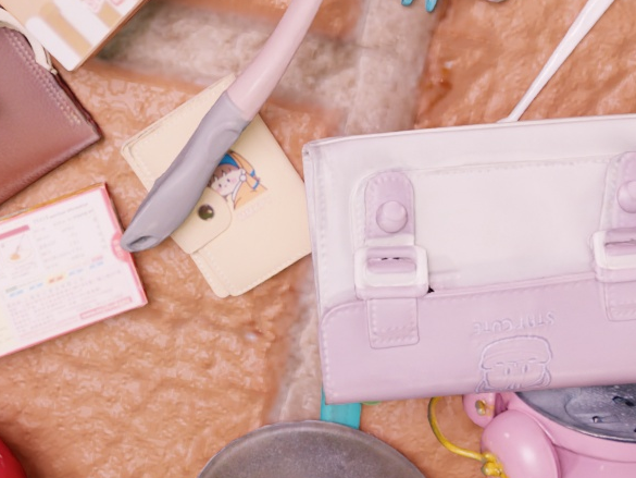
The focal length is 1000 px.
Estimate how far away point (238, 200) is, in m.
0.577
